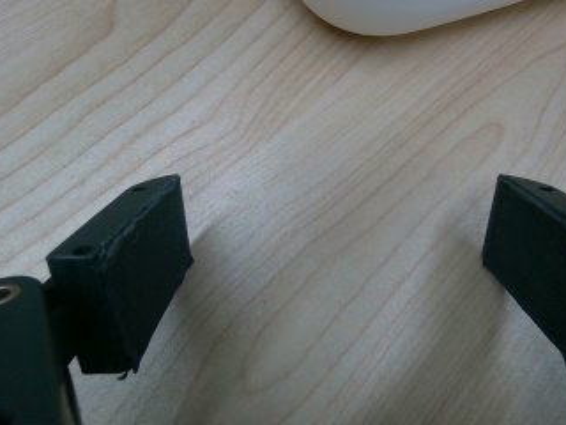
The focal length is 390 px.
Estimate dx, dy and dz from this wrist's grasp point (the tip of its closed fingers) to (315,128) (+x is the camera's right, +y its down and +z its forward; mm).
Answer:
(-2, -23, 18)

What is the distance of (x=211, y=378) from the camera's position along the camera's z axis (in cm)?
9.7

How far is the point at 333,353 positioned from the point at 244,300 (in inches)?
1.07

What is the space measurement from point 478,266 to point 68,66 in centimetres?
15.0

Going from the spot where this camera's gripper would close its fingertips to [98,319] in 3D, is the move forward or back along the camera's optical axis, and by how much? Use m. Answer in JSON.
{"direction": "back", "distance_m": 0.040}

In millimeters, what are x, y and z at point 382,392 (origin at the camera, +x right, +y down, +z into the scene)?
(25, 45, 94)

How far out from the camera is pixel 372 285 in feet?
0.342

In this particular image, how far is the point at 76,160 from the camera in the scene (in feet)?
0.408

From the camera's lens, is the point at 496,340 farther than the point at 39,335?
Yes

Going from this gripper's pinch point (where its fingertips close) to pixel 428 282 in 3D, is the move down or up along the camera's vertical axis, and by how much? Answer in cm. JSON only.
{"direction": "down", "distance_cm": 2.4}

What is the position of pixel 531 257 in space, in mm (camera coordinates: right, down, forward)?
(47, 9, 69)

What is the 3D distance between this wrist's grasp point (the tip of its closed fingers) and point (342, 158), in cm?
1.9

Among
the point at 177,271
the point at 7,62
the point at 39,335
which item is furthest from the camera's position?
the point at 7,62

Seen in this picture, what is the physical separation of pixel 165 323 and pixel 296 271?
3.7 centimetres

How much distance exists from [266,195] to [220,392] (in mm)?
55

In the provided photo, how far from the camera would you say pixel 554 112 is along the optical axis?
0.124m

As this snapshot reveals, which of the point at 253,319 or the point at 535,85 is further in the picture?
the point at 535,85

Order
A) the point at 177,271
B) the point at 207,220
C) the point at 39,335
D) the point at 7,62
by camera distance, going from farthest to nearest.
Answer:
1. the point at 7,62
2. the point at 207,220
3. the point at 177,271
4. the point at 39,335

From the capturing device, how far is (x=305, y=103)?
129 mm

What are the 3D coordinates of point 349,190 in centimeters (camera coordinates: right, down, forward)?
(2.0, -0.7, 11.6)

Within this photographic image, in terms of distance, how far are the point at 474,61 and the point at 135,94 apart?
12.0 centimetres

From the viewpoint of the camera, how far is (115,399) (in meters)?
0.097

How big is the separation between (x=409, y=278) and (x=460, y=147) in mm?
48

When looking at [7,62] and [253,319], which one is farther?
[7,62]

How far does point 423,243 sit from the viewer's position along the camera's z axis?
0.108m

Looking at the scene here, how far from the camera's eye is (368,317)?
0.101 m

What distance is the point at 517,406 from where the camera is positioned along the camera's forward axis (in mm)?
91
